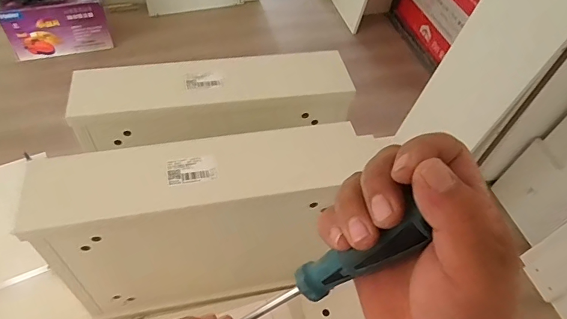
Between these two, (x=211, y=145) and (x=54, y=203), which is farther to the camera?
(x=211, y=145)

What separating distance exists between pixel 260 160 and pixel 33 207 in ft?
0.872

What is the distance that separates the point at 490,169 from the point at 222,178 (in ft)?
6.271

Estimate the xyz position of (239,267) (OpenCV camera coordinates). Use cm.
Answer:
(-6.8, 16.9, 66.0)

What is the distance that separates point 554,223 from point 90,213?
192.9 cm

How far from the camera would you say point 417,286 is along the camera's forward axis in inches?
8.76

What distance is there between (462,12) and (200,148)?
8.283 ft

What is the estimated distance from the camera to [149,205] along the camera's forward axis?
0.477 metres

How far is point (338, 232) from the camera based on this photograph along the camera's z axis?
9.60 inches

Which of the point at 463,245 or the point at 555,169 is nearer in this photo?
the point at 463,245

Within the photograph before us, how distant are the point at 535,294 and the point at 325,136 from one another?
159.9 centimetres

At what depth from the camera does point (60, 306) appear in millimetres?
665

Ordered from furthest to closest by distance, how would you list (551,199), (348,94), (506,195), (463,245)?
(506,195) > (551,199) > (348,94) > (463,245)

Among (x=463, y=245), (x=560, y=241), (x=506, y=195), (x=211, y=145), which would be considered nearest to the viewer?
(x=463, y=245)

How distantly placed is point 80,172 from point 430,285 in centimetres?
40.5

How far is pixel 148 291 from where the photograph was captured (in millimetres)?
653

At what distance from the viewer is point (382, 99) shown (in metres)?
2.636

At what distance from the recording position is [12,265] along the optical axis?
74.7 cm

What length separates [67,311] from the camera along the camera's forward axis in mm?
666

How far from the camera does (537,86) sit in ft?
5.106

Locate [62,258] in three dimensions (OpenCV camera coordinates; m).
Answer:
(-0.279, 0.124, 0.522)

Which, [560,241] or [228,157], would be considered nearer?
[228,157]

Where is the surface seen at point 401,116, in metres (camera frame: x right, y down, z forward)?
(0.711, -0.261, 2.585)
